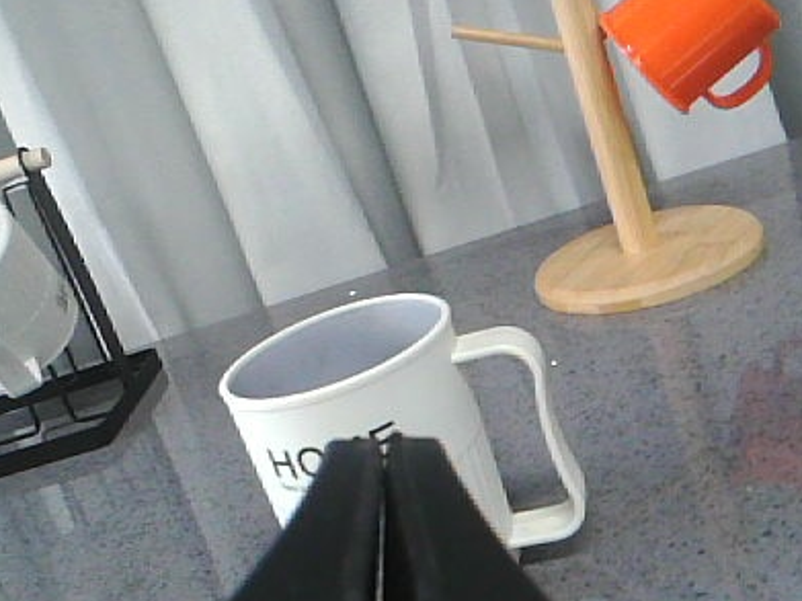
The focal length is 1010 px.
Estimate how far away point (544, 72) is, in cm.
73.6
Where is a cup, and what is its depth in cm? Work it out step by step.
Location: (388, 384)
Endpoints: (223, 396), (557, 429)
Size in the image = √((557 − 223)² + (429 − 396)²) = 336 px
Actual size ≈ 10.9 cm
Distance = focal length × actual size / size in the image = 1010 × 10.9 / 336 = 32.8 cm
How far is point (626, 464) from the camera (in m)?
0.40
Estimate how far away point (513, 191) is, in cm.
77.0
